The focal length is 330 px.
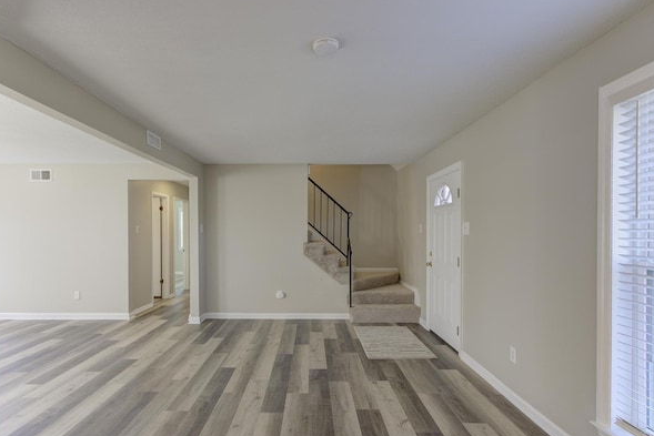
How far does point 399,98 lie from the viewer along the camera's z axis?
105 inches

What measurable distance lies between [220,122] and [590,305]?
3.23 m

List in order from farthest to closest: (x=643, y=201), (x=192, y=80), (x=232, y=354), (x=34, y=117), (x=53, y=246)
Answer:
(x=53, y=246) → (x=232, y=354) → (x=34, y=117) → (x=192, y=80) → (x=643, y=201)

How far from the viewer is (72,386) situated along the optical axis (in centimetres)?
295

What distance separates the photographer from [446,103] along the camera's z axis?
280 cm

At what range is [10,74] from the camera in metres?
1.85

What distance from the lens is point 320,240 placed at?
5942mm

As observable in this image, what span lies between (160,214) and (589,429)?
23.4 feet

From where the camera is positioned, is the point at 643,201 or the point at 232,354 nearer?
the point at 643,201

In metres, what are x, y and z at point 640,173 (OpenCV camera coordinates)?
(1.55, -0.22, 1.63)

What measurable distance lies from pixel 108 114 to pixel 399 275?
5.00 meters

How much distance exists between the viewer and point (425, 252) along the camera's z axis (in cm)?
467

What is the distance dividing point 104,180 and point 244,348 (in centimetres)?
362

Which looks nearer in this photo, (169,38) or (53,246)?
(169,38)

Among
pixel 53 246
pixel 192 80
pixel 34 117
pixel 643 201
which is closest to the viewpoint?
pixel 643 201

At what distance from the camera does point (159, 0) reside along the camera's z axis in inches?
59.8

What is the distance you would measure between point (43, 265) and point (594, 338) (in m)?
6.87

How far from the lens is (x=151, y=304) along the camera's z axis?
19.4 feet

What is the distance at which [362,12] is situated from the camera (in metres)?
1.61

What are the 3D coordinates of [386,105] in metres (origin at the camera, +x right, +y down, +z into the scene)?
(0.51, -0.95, 2.82)

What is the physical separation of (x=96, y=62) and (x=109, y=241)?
12.9ft

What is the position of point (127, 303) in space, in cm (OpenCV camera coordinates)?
(-317, 136, 519)

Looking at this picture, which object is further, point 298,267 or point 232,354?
point 298,267
